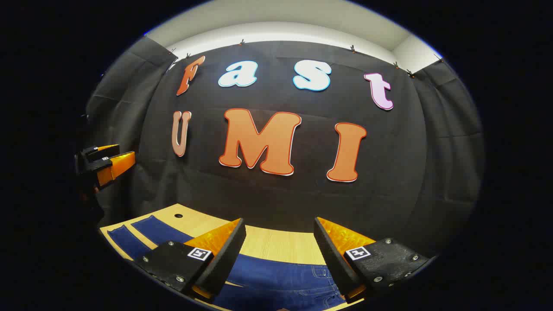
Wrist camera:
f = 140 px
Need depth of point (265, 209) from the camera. The picture puts point (265, 209) at a depth of 62.0 centimeters.
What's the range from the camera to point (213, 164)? Relative to the camera, point (213, 164) sits at a depth of 61.4 centimeters.
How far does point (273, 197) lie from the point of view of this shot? Relative to the camera, point (273, 197) sits at a depth of 60.7 centimeters.
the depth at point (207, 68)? In camera coordinates, point (207, 68) has a depth of 57.9 centimeters.
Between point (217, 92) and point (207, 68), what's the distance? The direct distance between point (217, 92) and point (207, 68) works out to 26.2 centimeters.
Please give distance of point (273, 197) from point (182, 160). distance from point (273, 197) to point (182, 160) is roughly 53.6 centimeters
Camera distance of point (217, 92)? The z-distance from the camera to point (217, 92) is 57.6 centimeters.
